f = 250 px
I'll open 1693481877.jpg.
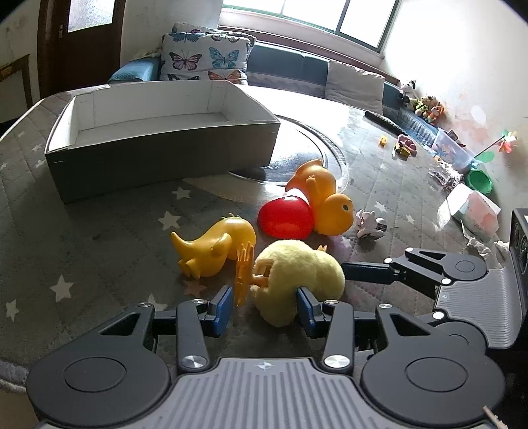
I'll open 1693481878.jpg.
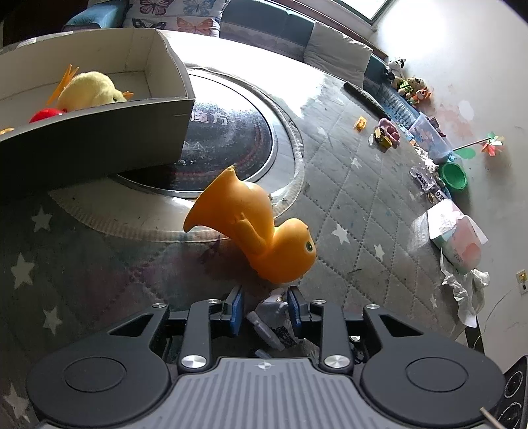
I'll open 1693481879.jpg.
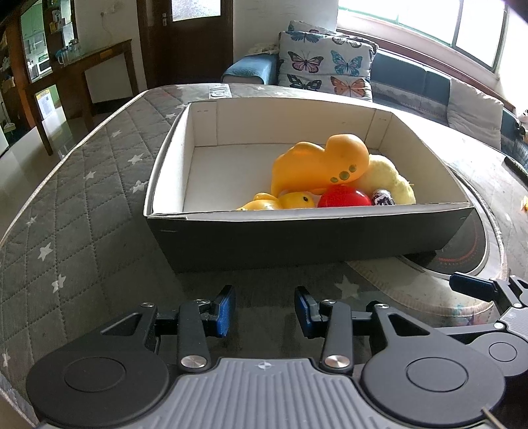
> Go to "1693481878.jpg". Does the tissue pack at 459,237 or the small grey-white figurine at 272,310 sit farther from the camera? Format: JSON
{"estimate": "tissue pack"}
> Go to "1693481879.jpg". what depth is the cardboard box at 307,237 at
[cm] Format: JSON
{"estimate_cm": 16.1}
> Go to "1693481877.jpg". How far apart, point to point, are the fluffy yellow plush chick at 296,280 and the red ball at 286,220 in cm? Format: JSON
{"estimate_cm": 10.1}
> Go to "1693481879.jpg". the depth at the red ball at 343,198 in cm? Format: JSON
{"estimate_cm": 19.1}
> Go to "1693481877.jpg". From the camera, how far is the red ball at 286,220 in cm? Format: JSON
{"estimate_cm": 24.2}
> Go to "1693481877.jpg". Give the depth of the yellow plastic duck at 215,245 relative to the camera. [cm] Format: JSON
{"estimate_cm": 18.7}
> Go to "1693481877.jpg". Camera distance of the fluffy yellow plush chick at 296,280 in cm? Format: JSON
{"estimate_cm": 14.9}
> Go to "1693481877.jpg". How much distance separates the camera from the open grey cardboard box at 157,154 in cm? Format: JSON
{"estimate_cm": 22.7}
